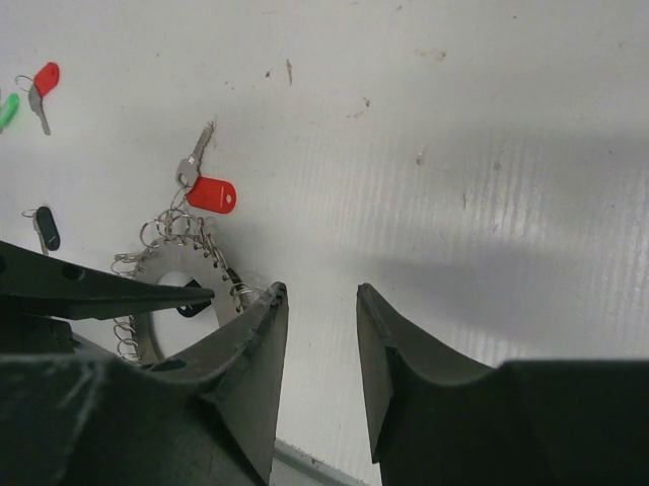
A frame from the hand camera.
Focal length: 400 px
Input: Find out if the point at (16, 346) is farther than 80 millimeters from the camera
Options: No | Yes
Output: Yes
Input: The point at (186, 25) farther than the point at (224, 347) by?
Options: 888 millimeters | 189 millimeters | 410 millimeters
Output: 189 millimeters
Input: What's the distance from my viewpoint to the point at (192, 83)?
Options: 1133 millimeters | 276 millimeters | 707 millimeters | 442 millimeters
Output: 276 millimeters
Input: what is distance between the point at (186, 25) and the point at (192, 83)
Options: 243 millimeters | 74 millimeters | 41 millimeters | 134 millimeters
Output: 41 millimeters
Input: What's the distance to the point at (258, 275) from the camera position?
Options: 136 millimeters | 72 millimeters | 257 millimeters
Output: 257 millimeters
